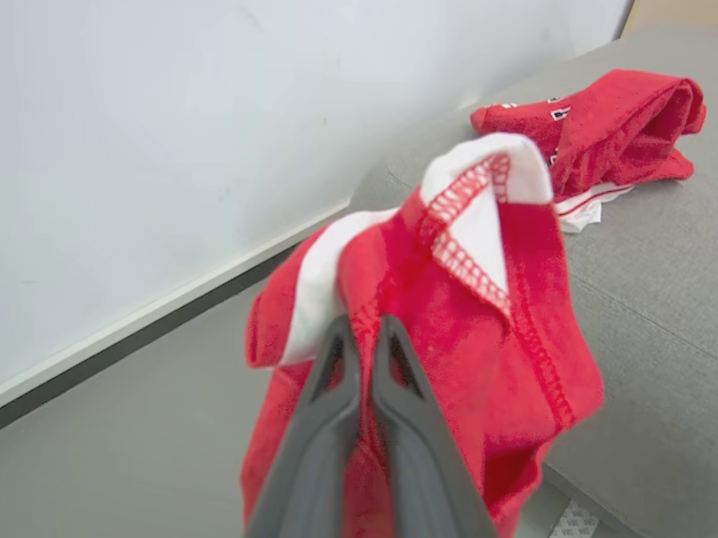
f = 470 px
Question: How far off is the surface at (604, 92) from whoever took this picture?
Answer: Approx. 16.7 in

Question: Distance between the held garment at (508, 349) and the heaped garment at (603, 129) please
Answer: Approx. 14.5 in

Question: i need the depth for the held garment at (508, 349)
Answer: Approx. 4.4 in

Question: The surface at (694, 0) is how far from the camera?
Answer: Approx. 49.2 in

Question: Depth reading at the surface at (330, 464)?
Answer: Approx. 2.7 in

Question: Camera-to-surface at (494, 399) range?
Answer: Approx. 4.2 in

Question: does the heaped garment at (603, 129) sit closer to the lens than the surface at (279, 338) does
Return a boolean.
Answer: False

